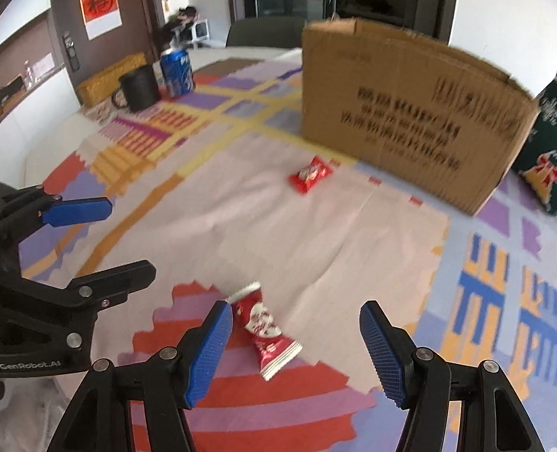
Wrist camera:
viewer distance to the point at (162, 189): 28 centimetres
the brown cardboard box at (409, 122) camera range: 20 centimetres
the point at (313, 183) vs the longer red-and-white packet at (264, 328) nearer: The longer red-and-white packet at (264, 328)
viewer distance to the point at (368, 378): 14 centimetres
